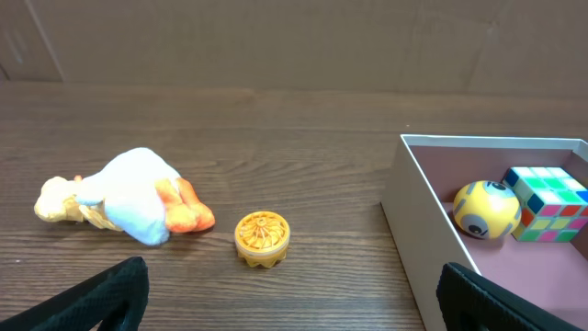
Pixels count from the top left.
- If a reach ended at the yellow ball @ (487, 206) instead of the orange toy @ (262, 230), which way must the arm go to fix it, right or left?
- Left
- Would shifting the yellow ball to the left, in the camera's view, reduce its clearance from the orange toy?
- Yes
